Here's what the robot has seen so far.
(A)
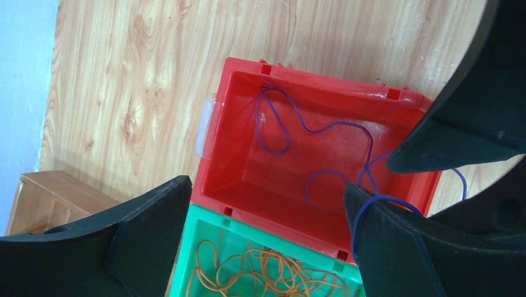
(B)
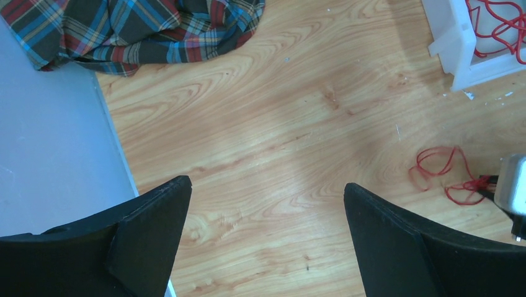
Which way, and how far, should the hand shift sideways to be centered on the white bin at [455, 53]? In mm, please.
196mm to the right.
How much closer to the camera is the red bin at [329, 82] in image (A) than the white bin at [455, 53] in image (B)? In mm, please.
96mm.
